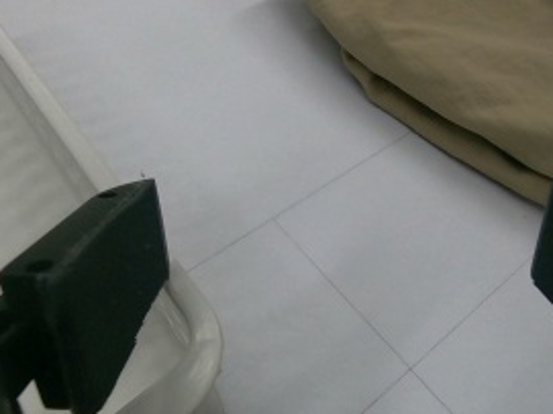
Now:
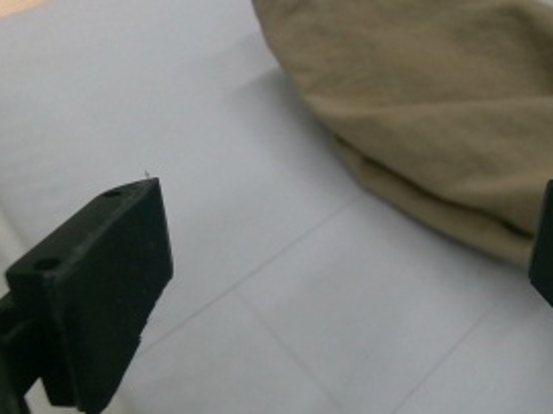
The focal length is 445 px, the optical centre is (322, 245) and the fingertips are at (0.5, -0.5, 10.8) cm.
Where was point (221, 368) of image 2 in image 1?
[261, 294]
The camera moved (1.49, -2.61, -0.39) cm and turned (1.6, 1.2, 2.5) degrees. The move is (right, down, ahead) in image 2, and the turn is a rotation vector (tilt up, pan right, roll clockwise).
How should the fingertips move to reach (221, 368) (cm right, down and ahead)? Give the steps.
In image 1: (261, 294)
Lens distortion: small
With the camera's turn undone = (261, 294) rotated by (-1.6, -1.2, -2.5) degrees = (254, 310)
Shift in y = 310 - 368 = -58 px
Pixels from centre = 310 - 245 = 65 px
Depth = (focal length * move down - pixels from centre * move ahead) / shift = (445 * (-2.61) - 65 * (-0.39)) / (-58) = (-1161.45 - (-25.35)) / (-58) = -1136.1 / (-58) = 19.6 cm
Right of the camera = (x - centre x) * depth / focal length = (221 - 322) * 19.6 / 445 = -4.4 cm
Down from the camera = (y - centre y) * depth / focal length = (368 - 245) * 19.6 / 445 = 5.4 cm
Offset = (right, down, depth) - fingertips = (-4.4, 5.4, 19.6) - (0.5, -0.5, 10.8) = (-4.9, 5.9, 8.8) cm
Is that point where the fingertips would close? no
